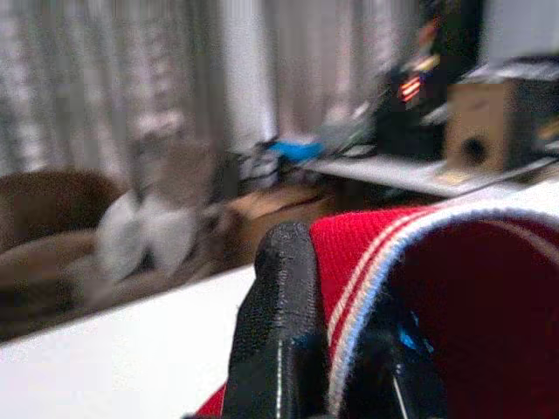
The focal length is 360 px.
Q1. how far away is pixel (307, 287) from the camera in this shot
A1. 62 millimetres

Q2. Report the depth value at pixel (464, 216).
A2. 58 millimetres

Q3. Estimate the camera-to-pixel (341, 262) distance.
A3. 64 millimetres

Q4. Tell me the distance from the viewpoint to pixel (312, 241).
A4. 78 millimetres

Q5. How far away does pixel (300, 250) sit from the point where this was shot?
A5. 71 millimetres

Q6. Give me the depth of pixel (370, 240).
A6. 61 millimetres

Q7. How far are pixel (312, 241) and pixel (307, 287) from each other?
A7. 17 millimetres

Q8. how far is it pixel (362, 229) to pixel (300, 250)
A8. 13 millimetres

